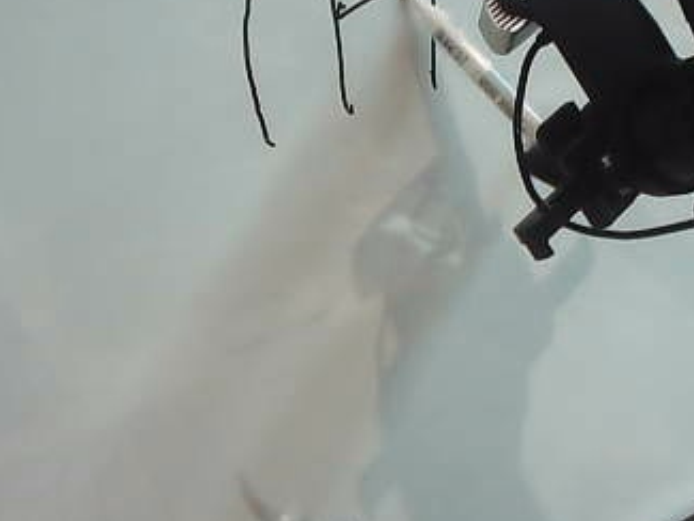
nearer the camera? the marker pen located at (x=466, y=58) or the spot at pixel (x=663, y=206)
marker pen located at (x=466, y=58)
Measure how far the spot at pixel (x=321, y=248) and the spot at pixel (x=626, y=52) are from each other. Use centimetres.
21.1
Please report the distance between the lens and the spot at pixel (x=462, y=223). Use centimetres.
58.3
What is the depth value of the spot at pixel (x=321, y=248) (centimetres)?
55.4
Between the spot at pixel (x=607, y=45) and the spot at pixel (x=455, y=3), which is further from where the shot was taken?
spot at pixel (x=455, y=3)
Depth to the spot at pixel (x=626, y=52), please. Use centimetres.
42.3
Could you tell me how far apart the spot at pixel (x=462, y=223) and the marker pen located at (x=466, y=58) really are (centimetres)?
10.2
Compute the depth of the spot at pixel (x=127, y=355) in camera coordinates. Use centimetres.
52.8
